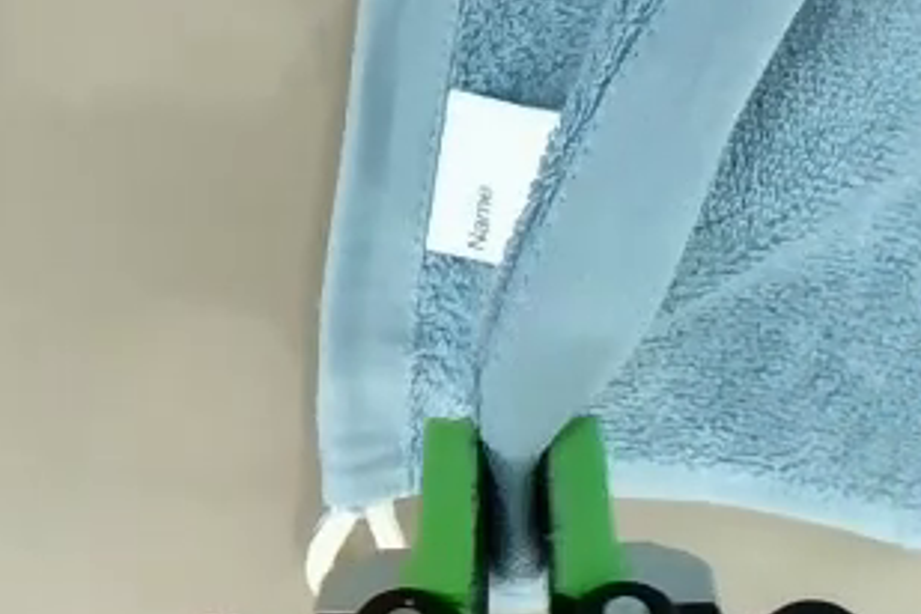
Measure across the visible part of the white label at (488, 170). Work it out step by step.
Actual size ~ 3.0 cm
Opposite edges: (469, 257), (504, 103)
Size in pixels = sqrt((504 - 469)**2 + (257 - 103)**2) = 158 px
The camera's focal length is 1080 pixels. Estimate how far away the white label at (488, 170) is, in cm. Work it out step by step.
Depth = focal length * actual size / size in pixels = 1080 * 3.0 / 158 = 20.5 cm
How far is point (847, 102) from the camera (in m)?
0.20
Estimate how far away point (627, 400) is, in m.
0.22
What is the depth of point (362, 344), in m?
0.21
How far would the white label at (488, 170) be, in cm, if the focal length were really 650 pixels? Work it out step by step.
Depth = focal length * actual size / size in pixels = 650 * 3.0 / 158 = 12.3 cm
